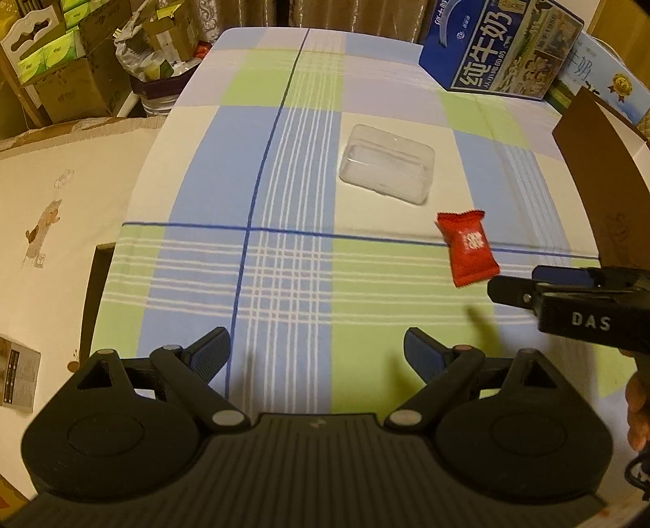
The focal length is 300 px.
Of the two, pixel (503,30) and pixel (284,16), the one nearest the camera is pixel (503,30).
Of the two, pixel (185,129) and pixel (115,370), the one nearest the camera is pixel (115,370).
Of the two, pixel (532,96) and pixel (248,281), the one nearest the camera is pixel (248,281).
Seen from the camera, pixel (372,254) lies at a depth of 0.250 metres.
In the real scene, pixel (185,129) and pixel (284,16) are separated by 1.239 metres, point to point.
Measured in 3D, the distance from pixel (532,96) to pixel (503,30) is 0.212 metres.
